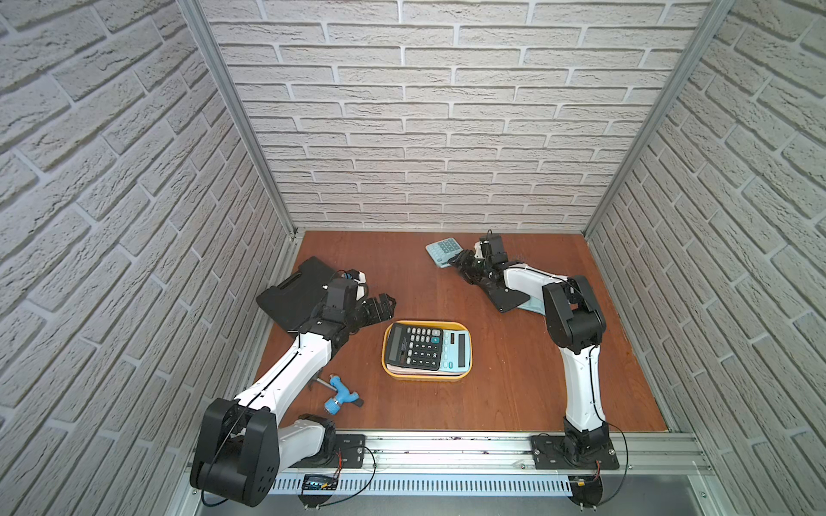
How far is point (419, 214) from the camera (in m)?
1.215
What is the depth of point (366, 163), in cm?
104.6
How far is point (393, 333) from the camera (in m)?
0.857
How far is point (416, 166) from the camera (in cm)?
105.3
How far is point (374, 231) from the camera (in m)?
1.236
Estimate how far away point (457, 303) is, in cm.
102.7
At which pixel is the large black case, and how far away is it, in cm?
(288, 302), 96.5 cm
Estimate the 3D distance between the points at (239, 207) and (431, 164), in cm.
60.7
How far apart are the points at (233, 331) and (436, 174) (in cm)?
79.7
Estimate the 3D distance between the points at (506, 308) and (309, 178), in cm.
79.9
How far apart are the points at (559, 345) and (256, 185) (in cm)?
100.5
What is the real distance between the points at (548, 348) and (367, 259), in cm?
67.3
